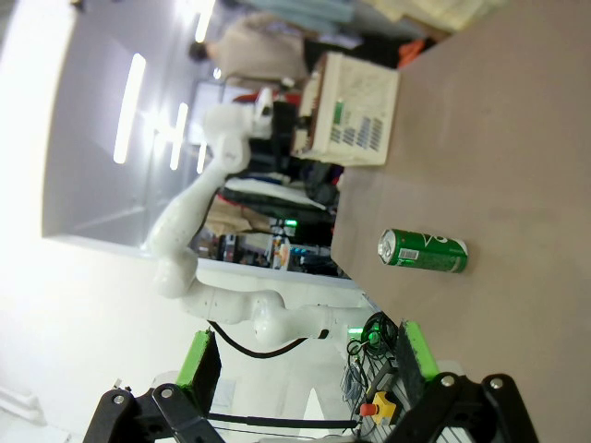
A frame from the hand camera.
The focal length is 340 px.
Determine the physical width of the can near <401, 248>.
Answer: About 48 mm.
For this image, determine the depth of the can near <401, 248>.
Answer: About 431 mm.
